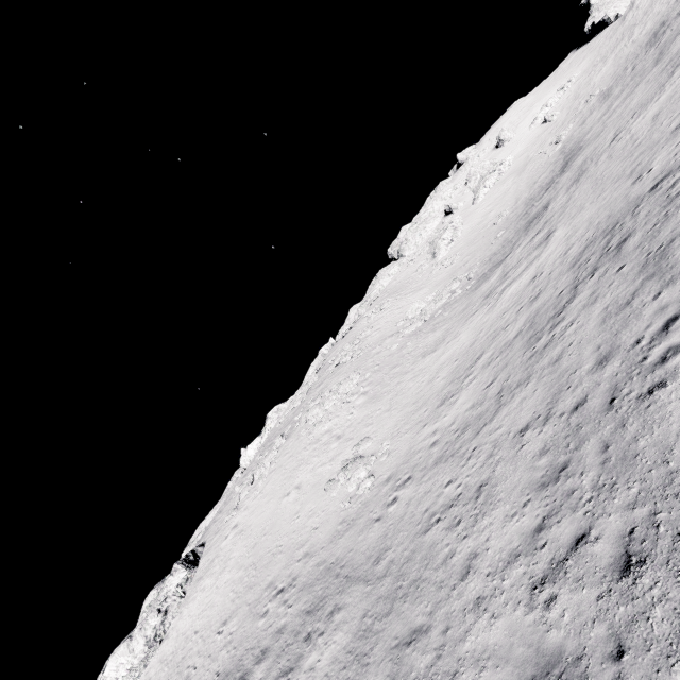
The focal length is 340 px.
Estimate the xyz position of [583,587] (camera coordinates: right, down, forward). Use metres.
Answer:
(4.56, 4.62, 6.36)

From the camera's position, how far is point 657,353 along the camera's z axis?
8.65m

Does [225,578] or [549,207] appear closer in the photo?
[225,578]

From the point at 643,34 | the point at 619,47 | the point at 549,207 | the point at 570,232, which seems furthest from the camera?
the point at 619,47

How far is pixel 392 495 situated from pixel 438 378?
863 cm

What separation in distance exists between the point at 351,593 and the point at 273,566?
912cm

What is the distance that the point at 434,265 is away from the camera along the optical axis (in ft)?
166

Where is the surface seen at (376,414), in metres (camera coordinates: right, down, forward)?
(2.68, 5.47, 24.84)

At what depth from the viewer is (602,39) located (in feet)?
193

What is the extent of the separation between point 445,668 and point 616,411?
23.7 feet

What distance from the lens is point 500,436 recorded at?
12.2 meters

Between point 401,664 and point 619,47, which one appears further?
point 619,47

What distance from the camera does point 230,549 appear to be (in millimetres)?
27141

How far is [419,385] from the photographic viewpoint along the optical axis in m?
23.6

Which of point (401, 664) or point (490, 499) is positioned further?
point (490, 499)

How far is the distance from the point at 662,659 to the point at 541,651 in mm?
2076

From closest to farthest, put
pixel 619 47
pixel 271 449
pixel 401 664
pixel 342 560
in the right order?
1. pixel 401 664
2. pixel 342 560
3. pixel 271 449
4. pixel 619 47

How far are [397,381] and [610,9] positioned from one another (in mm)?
80796

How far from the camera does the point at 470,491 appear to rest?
37.4ft

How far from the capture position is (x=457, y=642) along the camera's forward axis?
779cm

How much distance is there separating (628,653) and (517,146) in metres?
74.5

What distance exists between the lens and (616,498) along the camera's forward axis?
697 centimetres

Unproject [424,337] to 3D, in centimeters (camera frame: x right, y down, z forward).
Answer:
(737, -23, 2966)
